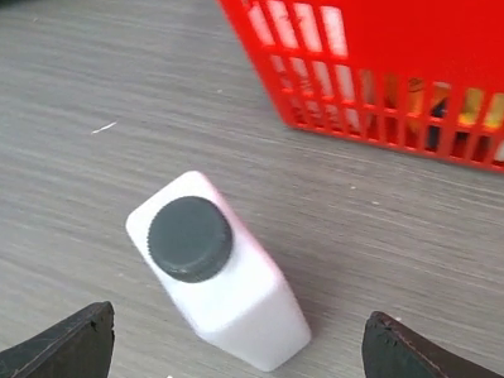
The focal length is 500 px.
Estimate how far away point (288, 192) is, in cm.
39.4
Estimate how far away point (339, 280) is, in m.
0.364
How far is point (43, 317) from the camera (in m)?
0.408
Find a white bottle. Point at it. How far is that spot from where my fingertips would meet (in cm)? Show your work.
Where the fingertips would meet: at (235, 318), depth ~ 14.9 cm
White bottle: at (219, 274), depth ~ 21.2 cm
Forward = object depth - fingertip depth = 21.2 - 14.9 = 6.3 cm
Right of the fingertips ~ -0.8 cm
Down from the fingertips ~ -1.1 cm
Straight-line distance = sqrt(forward**2 + right**2 + down**2) = sqrt(6.3**2 + (-0.8)**2 + (-1.1)**2) = 6.4 cm
